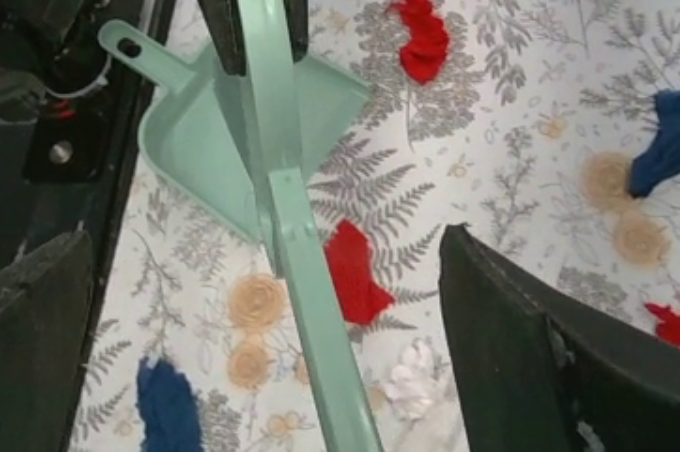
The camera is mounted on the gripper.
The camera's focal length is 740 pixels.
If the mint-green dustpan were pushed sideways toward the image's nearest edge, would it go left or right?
left
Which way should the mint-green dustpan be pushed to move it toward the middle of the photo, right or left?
right
